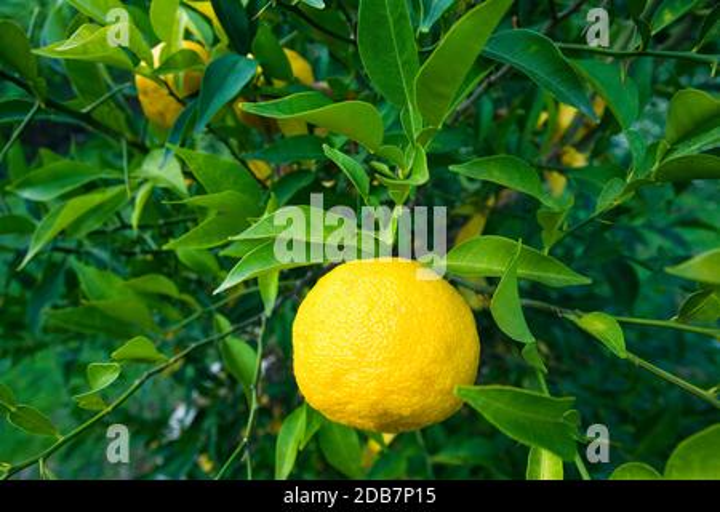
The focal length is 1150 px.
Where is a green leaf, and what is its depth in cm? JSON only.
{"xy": [327, 116], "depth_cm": 43.3}
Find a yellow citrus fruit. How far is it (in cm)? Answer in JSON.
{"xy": [384, 346], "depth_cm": 46.2}
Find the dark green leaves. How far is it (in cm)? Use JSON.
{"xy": [501, 256], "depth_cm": 45.6}
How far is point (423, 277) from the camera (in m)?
0.48
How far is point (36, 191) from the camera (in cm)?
63.1
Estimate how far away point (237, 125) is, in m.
0.62
